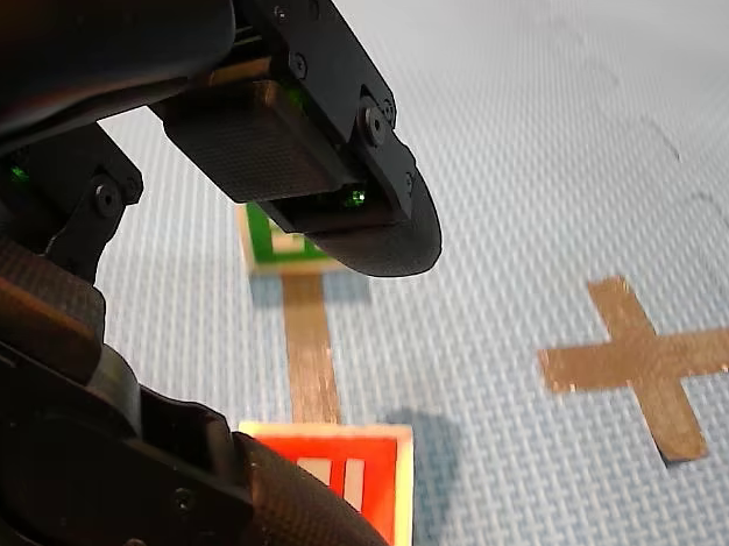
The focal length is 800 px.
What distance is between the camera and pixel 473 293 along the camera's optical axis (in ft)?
0.746

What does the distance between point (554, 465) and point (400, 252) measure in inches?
2.77

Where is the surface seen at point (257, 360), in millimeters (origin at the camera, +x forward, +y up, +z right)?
(210, -23, -28)

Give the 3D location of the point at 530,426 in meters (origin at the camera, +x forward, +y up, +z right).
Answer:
(0.189, -0.038, 0.042)

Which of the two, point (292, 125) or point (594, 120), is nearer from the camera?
point (292, 125)

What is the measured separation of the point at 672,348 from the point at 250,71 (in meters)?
0.151

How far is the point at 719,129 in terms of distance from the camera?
0.302m

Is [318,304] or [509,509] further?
[318,304]

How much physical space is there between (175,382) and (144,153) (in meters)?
0.126

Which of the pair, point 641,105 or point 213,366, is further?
point 641,105

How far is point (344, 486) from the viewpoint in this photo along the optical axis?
0.464 feet

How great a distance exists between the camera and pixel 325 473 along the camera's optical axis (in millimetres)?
143

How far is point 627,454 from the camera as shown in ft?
0.591

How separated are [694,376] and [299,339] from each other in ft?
0.368

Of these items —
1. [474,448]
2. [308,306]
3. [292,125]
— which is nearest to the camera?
[292,125]

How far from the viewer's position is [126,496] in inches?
3.00

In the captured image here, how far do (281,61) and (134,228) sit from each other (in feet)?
0.542

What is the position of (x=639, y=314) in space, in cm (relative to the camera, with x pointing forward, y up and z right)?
(21.8, -1.1, 8.1)

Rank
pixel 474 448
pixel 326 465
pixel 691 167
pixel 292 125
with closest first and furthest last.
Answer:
pixel 292 125 → pixel 326 465 → pixel 474 448 → pixel 691 167

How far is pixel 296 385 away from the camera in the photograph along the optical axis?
20.3cm

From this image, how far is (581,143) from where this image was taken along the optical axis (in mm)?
293

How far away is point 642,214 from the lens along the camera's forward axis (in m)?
0.256

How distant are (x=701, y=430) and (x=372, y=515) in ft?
0.328
